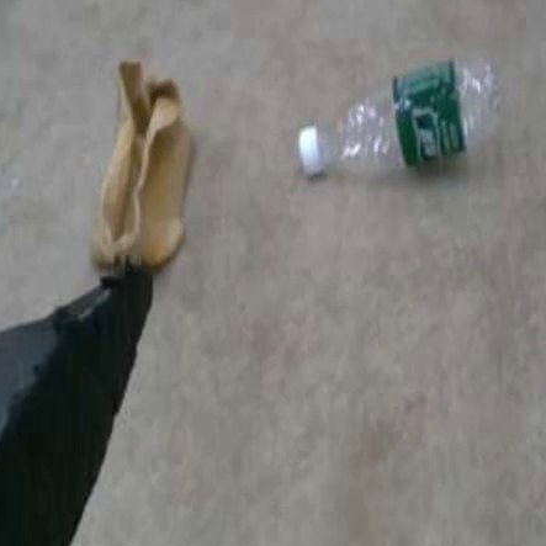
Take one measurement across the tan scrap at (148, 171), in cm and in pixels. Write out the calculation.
Actual size ≈ 7.0 cm
Endpoints: (109, 165), (189, 178)
Size in the image = √((189 - 109)² + (178 - 165)²) = 81 px
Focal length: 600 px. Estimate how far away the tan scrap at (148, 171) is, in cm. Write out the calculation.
Distance from the camera = focal length · actual size / size in the image = 600 · 7.0 / 81 = 51.9 cm
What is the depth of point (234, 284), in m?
0.496
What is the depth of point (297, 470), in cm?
39.7
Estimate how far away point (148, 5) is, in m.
0.793
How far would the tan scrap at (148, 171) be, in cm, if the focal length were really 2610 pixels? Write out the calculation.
Distance from the camera = focal length · actual size / size in the image = 2610 · 7.0 / 81 = 225.6 cm
